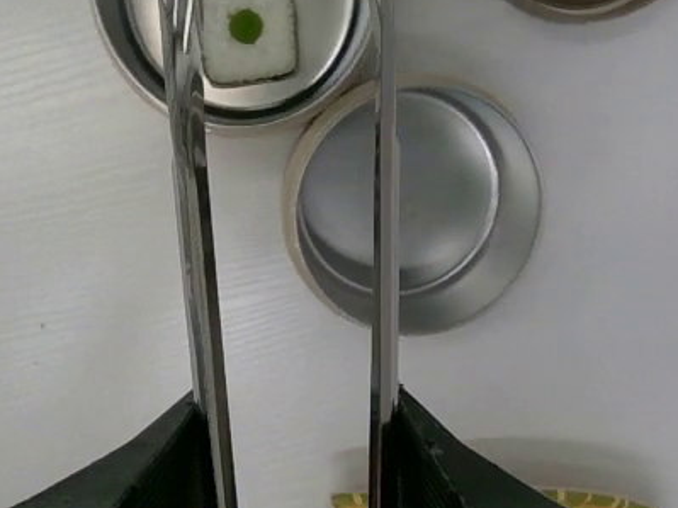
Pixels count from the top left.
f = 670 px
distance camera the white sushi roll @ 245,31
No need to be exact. 28 centimeters
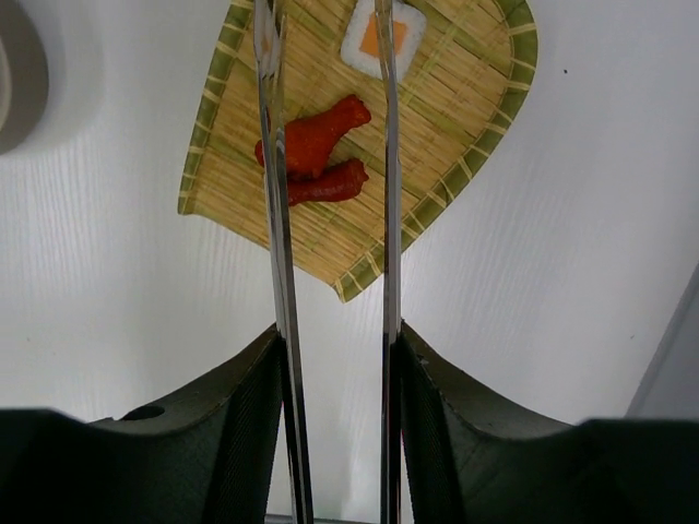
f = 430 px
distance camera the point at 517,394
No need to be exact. 36 centimeters
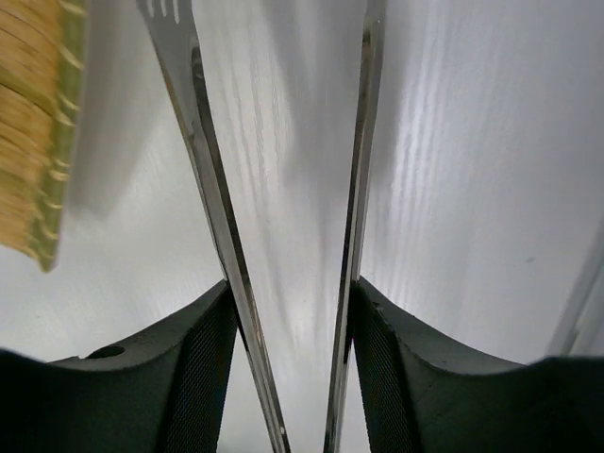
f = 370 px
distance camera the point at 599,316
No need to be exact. 20 centimeters
